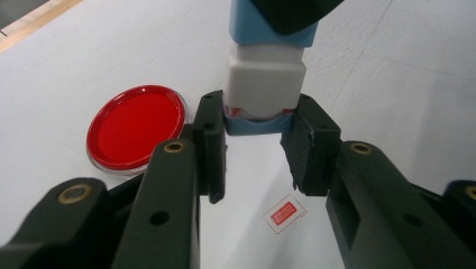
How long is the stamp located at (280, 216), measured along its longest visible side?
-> 22 millimetres
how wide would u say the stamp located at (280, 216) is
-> 13 millimetres
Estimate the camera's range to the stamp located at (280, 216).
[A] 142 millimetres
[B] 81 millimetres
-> A
